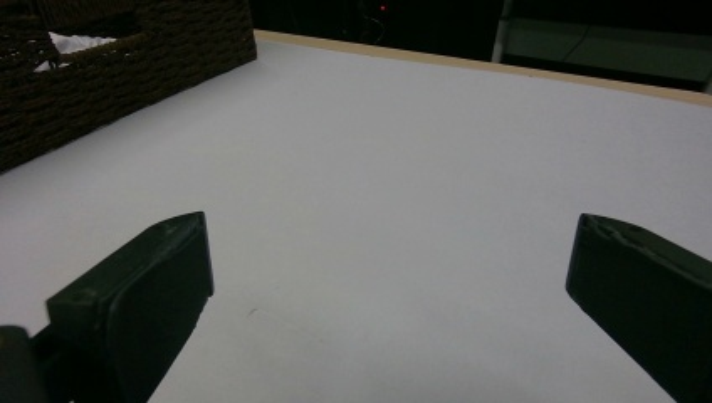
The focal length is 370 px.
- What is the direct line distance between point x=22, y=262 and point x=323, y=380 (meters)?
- 0.207 meters.
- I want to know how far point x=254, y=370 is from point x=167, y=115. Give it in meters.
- 0.306 meters.
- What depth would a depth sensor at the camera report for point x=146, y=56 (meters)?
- 0.373 meters.
